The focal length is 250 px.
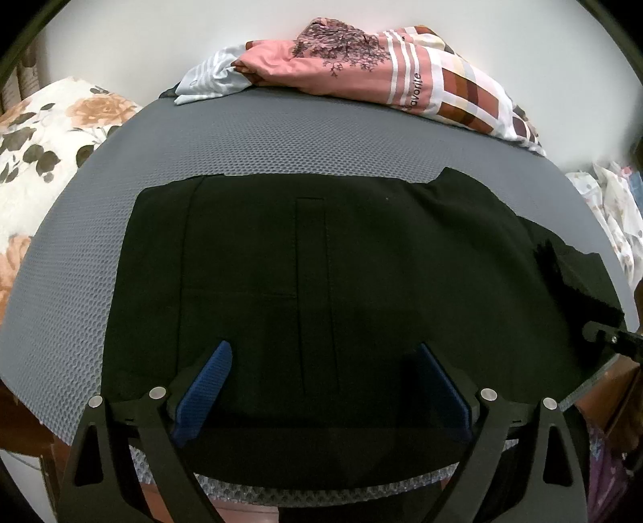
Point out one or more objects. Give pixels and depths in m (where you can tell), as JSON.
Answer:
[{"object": "grey textured mat", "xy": [281, 137], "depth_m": 0.251}, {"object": "floral pillow", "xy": [48, 161]}]

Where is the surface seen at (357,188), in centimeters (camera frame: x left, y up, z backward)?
(-2.5, 5.8, -16.2)

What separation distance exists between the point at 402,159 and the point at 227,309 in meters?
0.25

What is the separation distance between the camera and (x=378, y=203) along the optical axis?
16.1 centimetres

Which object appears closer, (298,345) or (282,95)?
(298,345)

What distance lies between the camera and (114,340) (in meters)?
0.09

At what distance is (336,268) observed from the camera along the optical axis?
136 millimetres

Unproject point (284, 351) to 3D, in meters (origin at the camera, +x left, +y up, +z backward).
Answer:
(0.017, -0.036, -0.107)

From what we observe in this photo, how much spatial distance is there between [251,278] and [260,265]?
0.01m

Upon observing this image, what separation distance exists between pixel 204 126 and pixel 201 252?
0.843 feet

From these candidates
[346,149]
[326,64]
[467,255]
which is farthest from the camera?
[326,64]

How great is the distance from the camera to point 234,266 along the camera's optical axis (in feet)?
0.39

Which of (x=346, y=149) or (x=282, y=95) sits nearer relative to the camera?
(x=346, y=149)

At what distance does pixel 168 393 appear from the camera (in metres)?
0.07

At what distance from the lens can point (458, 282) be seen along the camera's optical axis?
0.15 metres

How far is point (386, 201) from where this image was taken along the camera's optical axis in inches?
6.46

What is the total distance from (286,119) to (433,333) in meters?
0.30

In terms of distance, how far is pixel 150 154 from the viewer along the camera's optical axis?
0.22 m
